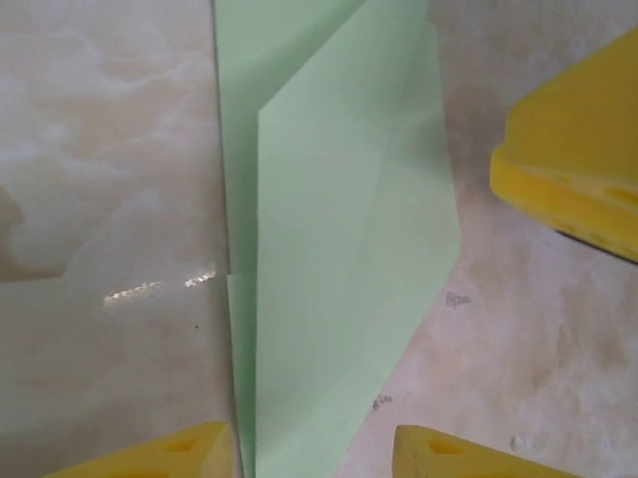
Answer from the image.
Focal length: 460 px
In the gripper frame, the vertical correction needed to align with the paper at [359, 227] is 0.8 in up.
Horizontally, the paper at [359, 227] is offset from the gripper to the right.
From where the picture was taken, the paper at [359, 227] is about 6.2 in away.
